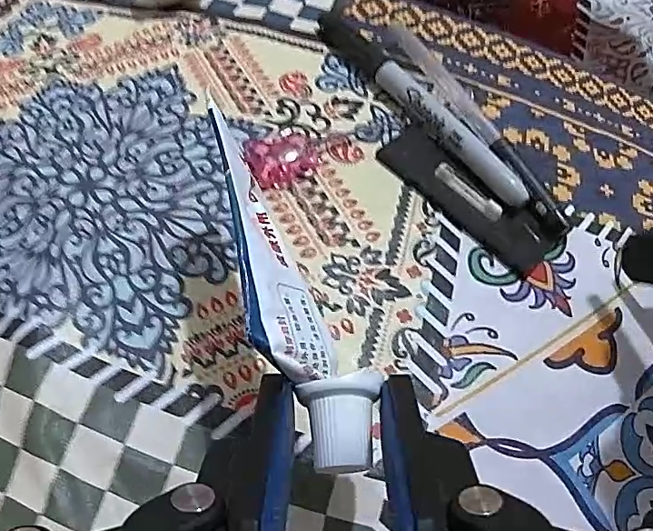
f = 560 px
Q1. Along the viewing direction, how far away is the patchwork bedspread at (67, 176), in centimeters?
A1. approx. 18.8 cm

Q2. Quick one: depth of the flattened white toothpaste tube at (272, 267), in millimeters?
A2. approx. 136 mm

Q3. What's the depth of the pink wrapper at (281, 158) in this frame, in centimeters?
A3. approx. 20.6 cm

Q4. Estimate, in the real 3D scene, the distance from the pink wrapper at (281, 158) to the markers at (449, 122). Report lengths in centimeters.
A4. approx. 6.9 cm

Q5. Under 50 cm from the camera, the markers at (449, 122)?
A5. yes

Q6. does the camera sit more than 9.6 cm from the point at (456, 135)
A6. yes

